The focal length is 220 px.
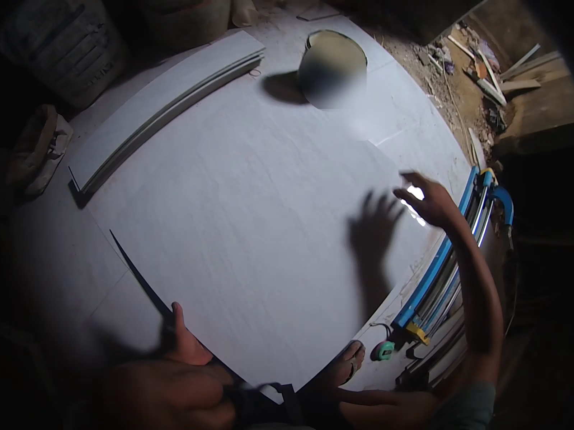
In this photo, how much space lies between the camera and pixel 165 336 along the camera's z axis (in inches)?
17.74

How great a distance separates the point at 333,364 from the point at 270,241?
40.6 centimetres

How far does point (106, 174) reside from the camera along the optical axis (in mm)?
437

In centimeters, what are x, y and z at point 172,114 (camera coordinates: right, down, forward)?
(-30.4, -28.1, 49.9)

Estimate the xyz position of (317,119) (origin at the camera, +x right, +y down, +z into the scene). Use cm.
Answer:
(7.9, -24.3, 52.0)

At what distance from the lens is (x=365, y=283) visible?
42.0cm

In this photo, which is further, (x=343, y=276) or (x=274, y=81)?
(x=274, y=81)

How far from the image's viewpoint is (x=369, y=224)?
17.67 inches

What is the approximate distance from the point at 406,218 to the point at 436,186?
0.450ft

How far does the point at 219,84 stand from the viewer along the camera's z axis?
520mm

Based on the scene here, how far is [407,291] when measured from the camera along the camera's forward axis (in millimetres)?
621

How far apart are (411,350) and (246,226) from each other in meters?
0.753

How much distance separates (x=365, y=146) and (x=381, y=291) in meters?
0.338

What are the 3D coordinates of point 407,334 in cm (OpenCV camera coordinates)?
(44.4, 41.5, 62.0)

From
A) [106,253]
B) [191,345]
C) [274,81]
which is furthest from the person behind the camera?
[274,81]

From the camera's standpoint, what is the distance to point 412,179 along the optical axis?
38.4 cm

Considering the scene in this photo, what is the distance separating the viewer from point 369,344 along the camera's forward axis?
58.3 cm

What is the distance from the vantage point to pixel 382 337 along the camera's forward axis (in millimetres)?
595

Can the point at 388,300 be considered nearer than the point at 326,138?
No

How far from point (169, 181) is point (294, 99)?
0.378m

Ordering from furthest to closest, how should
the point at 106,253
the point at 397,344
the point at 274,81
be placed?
1. the point at 397,344
2. the point at 274,81
3. the point at 106,253

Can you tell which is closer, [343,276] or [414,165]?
[343,276]

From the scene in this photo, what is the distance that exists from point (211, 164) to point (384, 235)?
1.364 feet
